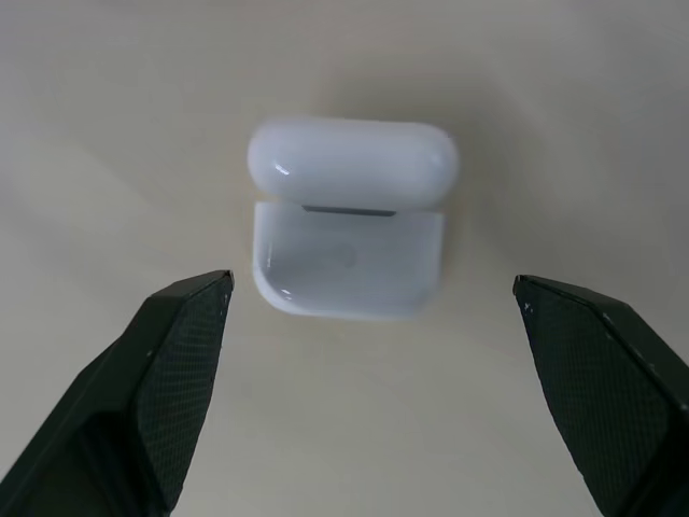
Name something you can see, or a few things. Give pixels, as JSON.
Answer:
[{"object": "white case", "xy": [347, 215]}]

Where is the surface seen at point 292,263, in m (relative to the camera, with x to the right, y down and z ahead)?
(-0.013, 0.001, 0.105)

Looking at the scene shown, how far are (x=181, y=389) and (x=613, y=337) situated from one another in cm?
7.2

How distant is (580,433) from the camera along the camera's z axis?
2.86 inches

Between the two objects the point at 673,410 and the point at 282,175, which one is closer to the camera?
the point at 673,410

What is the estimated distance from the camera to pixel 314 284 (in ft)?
0.344

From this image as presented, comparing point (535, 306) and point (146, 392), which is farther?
point (535, 306)

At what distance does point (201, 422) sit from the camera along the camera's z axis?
0.267 feet

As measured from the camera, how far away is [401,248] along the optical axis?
10.5 cm

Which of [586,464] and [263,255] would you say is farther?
[263,255]

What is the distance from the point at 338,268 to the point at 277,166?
3.0 cm

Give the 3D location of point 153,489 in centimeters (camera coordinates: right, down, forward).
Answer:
(-2.9, 3.5, 6.3)

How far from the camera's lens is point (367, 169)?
87mm

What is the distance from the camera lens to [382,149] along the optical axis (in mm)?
87

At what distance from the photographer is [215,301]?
89 millimetres

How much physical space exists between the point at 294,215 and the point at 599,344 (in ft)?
0.230

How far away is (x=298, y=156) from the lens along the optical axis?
0.088m
